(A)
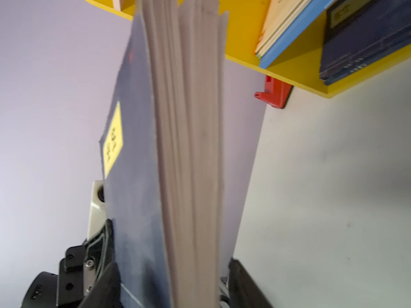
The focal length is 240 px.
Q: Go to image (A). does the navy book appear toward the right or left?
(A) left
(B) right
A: B
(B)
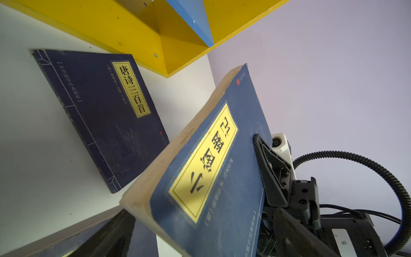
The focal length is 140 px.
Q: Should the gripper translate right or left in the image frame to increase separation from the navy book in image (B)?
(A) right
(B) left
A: A
